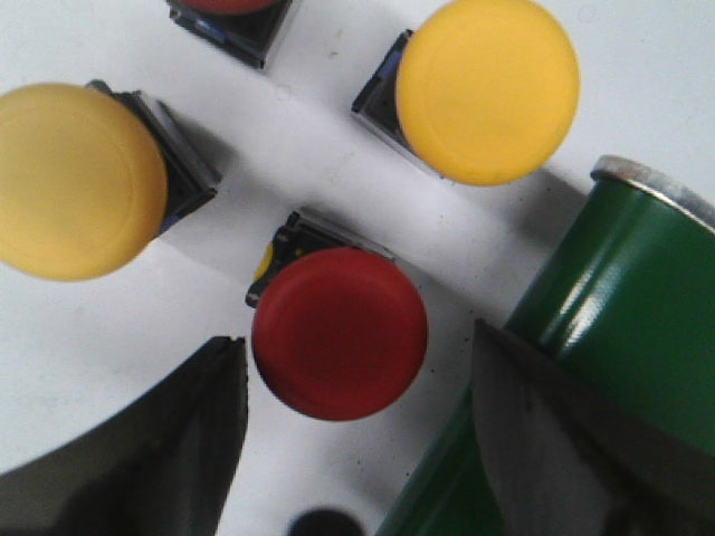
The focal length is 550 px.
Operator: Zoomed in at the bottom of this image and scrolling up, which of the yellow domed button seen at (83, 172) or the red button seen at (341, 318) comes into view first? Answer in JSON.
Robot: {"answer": "the red button"}
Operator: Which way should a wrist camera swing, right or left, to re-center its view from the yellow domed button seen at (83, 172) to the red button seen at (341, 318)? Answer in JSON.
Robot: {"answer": "right"}
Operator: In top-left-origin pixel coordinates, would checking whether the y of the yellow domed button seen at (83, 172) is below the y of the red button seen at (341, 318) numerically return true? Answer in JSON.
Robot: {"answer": "yes"}
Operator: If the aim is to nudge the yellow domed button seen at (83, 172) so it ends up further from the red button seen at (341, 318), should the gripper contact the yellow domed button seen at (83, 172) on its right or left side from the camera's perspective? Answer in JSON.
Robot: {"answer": "right"}
